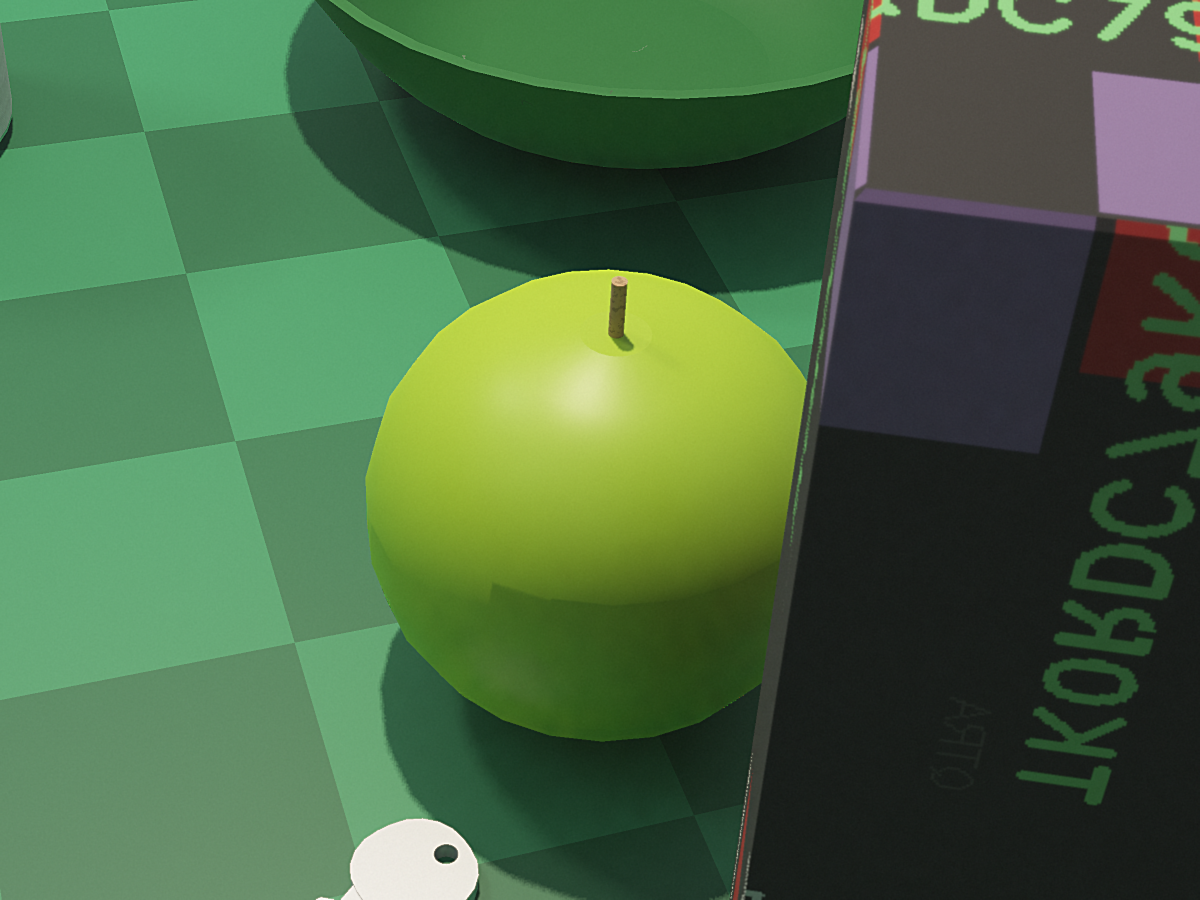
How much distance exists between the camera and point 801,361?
1.471 ft

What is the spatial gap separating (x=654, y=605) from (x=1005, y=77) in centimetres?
14.9

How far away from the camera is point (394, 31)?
1.473ft

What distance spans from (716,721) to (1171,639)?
0.582 ft

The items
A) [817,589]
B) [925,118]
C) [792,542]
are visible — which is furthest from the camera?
[792,542]

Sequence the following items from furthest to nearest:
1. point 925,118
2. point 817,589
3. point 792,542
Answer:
point 792,542 → point 817,589 → point 925,118

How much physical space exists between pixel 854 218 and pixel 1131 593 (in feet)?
0.159

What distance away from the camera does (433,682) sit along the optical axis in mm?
377

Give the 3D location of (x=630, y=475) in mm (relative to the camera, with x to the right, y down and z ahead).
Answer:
(5, 4, 322)

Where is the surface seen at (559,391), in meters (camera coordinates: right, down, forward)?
(-0.006, -0.009, 0.328)

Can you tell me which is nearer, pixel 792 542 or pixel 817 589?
pixel 817 589

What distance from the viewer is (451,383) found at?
1.104 feet

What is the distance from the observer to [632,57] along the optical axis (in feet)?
1.723

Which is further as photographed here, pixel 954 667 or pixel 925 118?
pixel 954 667

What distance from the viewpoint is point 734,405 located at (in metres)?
0.332

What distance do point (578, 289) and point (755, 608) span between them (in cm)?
5.9

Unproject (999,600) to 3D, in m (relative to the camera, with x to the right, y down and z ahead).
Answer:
(0.037, 0.014, 0.202)

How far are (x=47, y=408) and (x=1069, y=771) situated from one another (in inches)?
10.38

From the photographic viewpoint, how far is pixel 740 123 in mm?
448

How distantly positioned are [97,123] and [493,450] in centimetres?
21.4

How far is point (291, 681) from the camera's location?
37.6 cm

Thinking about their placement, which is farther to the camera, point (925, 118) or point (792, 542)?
point (792, 542)

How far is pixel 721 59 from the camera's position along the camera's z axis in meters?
0.527
